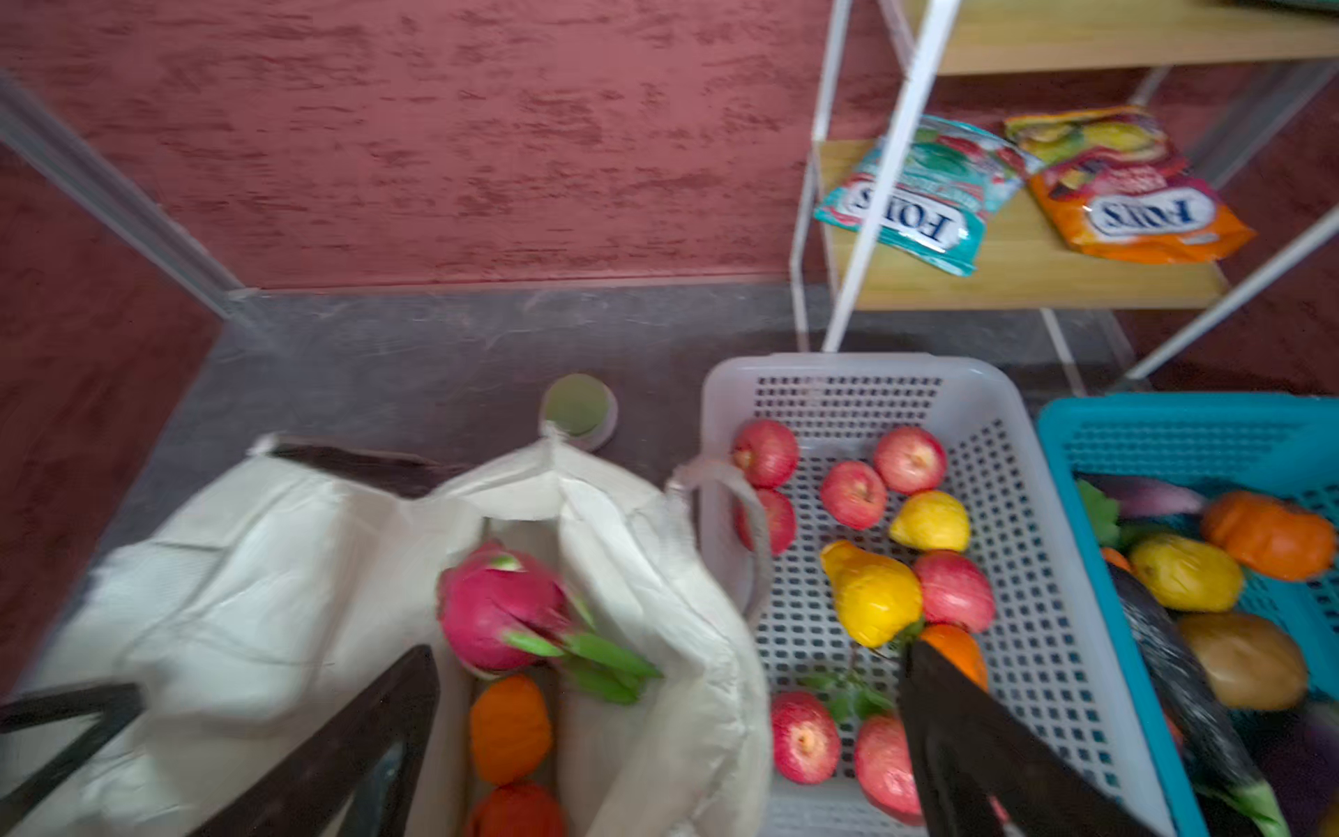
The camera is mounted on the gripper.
A gripper closing on the orange toy fruit seen at (509, 713) needs an opening of about 5.8 cm.
The segment joining the orange toy fruit seen at (509, 713) and the dragon fruit seen at (504, 600) has a length of 7.6 cm.
Between the orange toy fruit seen at (509, 713) and the white basket seen at (839, 399), the lens is nearest to the orange toy fruit.
The depth at the dragon fruit seen at (504, 600) is 35.1 cm.
